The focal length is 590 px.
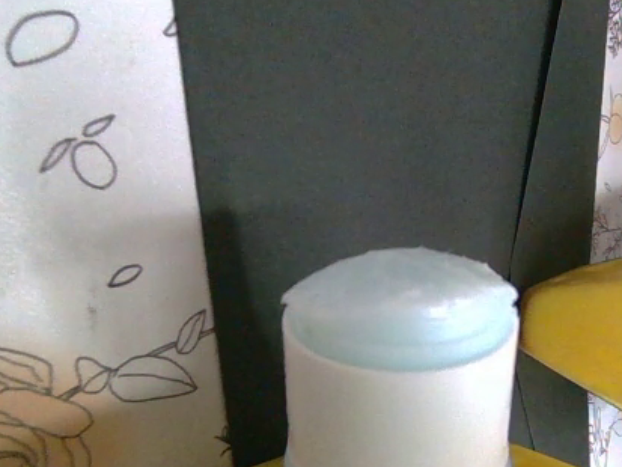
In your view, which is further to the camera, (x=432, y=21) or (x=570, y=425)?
(x=570, y=425)

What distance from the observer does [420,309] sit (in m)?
0.052

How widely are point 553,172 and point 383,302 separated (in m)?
0.106

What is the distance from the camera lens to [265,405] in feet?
0.297

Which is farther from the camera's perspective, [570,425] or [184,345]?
[570,425]

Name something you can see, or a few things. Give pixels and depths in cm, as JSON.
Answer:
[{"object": "uncapped glue stick", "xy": [401, 353], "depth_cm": 5.0}, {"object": "envelope", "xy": [363, 98], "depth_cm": 9.7}]

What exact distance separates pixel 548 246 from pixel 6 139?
0.123m

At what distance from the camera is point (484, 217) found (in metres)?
0.124

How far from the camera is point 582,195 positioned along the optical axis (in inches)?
6.10

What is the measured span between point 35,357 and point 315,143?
48 mm

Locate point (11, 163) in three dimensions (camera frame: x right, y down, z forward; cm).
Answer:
(-3.1, -0.7, 6.5)

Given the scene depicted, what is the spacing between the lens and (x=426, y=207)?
111 millimetres

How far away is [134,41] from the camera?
7.3 cm

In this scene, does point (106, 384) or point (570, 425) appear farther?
point (570, 425)

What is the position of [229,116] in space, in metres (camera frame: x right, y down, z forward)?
(-0.011, -0.016, 0.082)

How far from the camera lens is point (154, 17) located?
7.4cm

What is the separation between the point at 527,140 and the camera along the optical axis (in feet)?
0.437

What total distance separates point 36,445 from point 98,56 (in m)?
0.045
